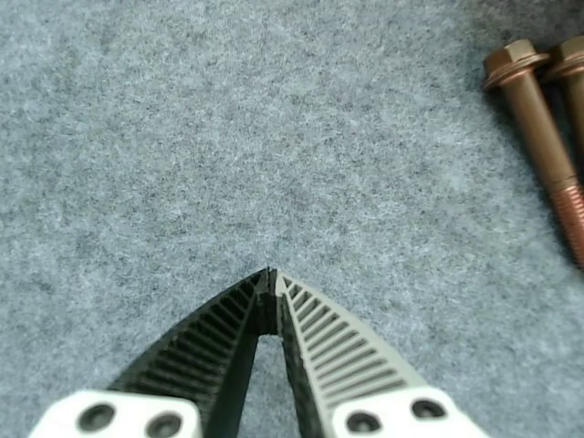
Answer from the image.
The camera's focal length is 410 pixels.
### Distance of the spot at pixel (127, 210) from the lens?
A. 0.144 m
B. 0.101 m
A

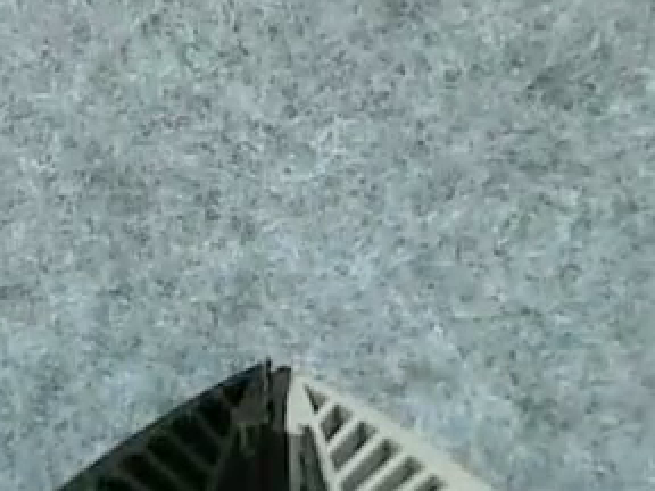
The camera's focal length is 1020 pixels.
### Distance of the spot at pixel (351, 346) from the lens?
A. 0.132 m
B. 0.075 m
A

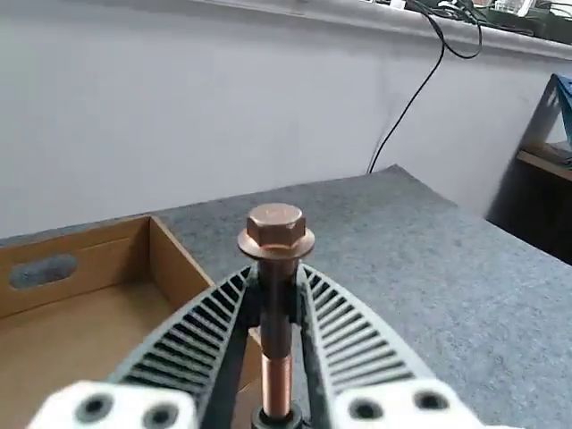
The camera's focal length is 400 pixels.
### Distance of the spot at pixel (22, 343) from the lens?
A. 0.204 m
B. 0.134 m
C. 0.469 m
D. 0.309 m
D

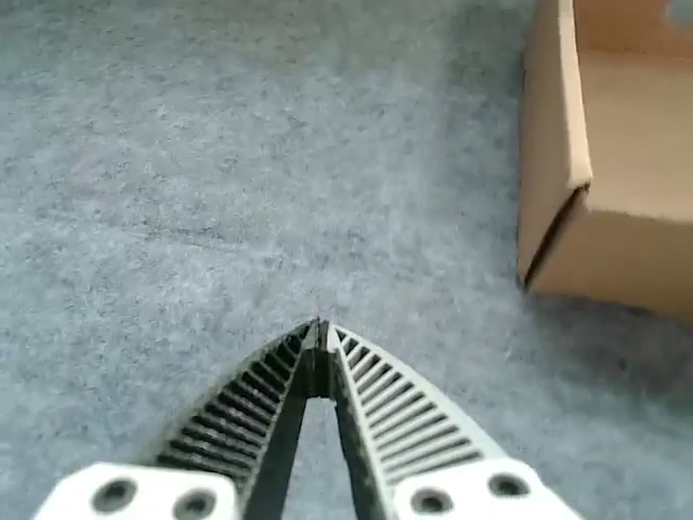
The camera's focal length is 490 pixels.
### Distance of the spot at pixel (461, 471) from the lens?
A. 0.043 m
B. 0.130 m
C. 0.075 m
C

